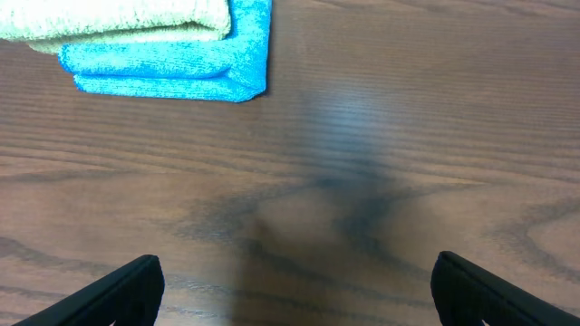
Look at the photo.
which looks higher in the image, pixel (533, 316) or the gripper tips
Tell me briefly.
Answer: The gripper tips are higher in the image.
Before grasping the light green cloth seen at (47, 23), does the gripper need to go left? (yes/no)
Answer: yes
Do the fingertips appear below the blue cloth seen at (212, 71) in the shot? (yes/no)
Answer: Yes.
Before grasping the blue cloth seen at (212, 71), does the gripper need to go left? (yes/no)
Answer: yes
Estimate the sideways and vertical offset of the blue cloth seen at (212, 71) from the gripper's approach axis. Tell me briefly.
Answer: The gripper should go 0.058 m left and 0.038 m up.
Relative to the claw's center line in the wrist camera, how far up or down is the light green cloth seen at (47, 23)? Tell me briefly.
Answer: Around 0.071 m up, I think.
